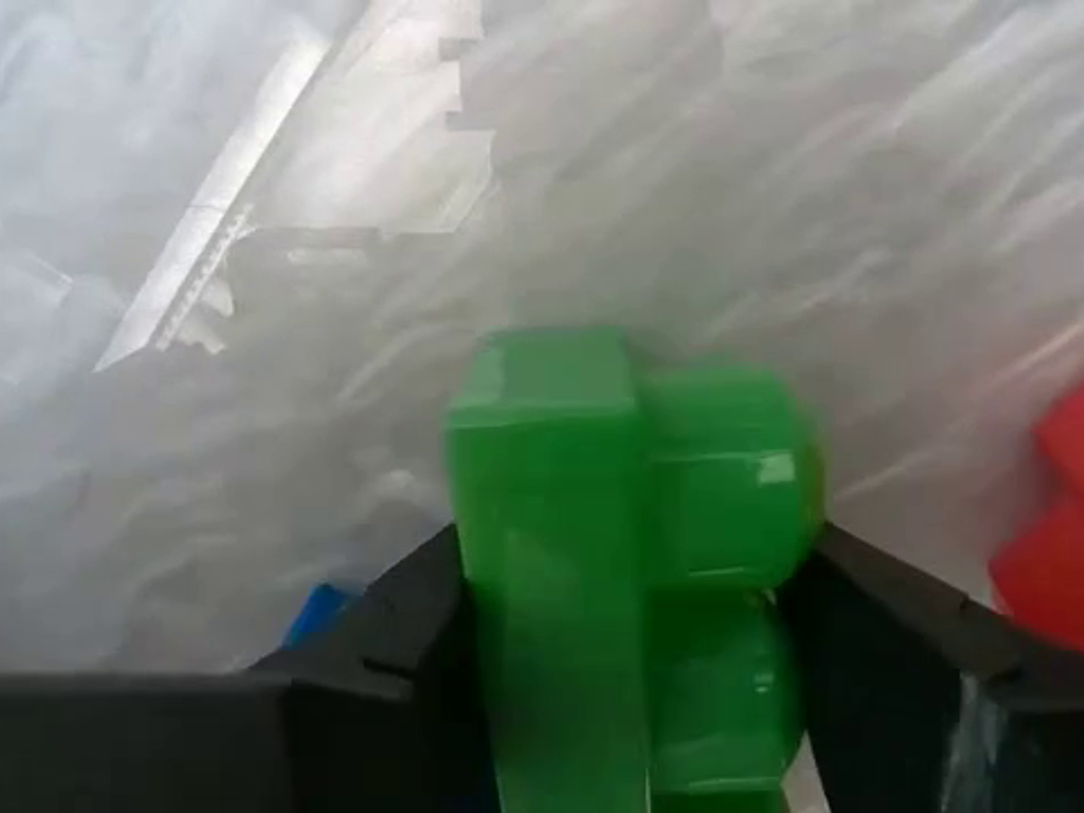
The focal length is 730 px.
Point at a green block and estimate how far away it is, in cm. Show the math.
Location: (637, 475)
Opposite edges: (466, 571), (793, 571)
Apparent span = 793 - 466 = 327 px
Physical span ≈ 3.7 cm
Depth = focal length * physical span / apparent span = 730 * 3.7 / 327 = 8.3 cm
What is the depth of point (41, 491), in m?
0.118
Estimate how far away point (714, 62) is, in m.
0.090
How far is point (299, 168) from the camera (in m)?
0.097
